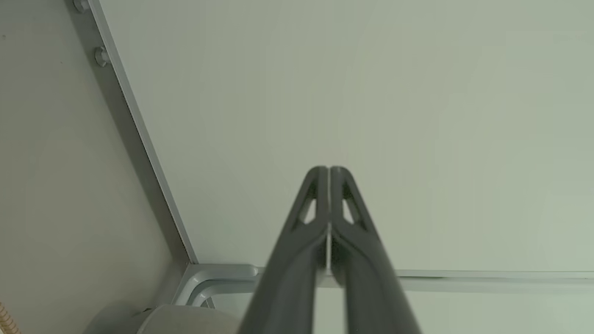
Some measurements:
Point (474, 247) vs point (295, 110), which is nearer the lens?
point (295, 110)
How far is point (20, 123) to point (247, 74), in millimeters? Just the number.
358
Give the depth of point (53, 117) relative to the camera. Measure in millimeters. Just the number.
611
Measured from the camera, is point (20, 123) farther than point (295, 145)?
no
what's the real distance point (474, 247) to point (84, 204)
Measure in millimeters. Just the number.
819
